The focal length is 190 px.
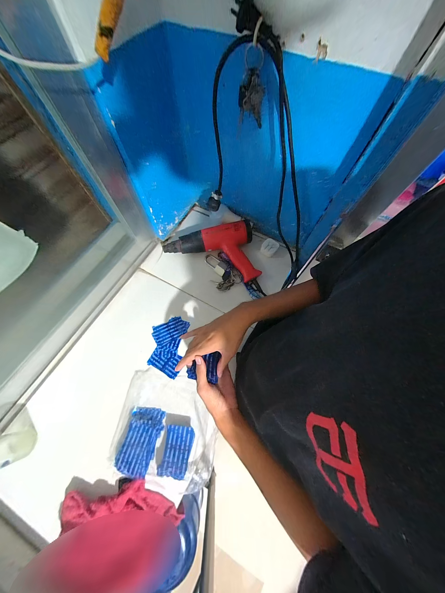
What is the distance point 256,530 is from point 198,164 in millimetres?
1680

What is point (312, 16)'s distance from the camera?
253 mm

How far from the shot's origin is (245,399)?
1.083 ft

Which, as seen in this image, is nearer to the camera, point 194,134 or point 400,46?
point 400,46

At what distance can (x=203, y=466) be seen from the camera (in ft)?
1.279

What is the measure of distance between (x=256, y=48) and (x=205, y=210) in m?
0.410

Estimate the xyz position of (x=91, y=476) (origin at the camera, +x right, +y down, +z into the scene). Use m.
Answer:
(-0.277, 0.382, 0.402)

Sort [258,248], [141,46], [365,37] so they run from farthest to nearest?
[258,248] > [141,46] > [365,37]

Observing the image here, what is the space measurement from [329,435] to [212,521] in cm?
85.1

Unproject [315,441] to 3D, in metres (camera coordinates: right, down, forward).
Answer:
(0.087, 0.136, 0.177)

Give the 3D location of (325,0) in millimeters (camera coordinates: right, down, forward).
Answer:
(130, -375, 240)

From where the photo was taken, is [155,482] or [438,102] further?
[155,482]

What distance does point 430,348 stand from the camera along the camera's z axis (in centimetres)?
20.5

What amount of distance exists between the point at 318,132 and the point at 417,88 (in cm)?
13.9

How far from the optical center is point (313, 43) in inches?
10.73

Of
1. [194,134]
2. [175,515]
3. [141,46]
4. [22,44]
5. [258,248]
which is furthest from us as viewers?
[258,248]

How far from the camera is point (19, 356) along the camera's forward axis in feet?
1.731

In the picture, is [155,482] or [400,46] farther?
[155,482]

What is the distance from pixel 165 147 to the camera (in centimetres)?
47.8

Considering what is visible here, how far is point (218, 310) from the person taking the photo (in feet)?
1.783

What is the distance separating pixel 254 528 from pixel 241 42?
174.7cm

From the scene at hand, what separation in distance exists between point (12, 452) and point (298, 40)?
900 mm

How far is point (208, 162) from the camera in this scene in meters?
0.543
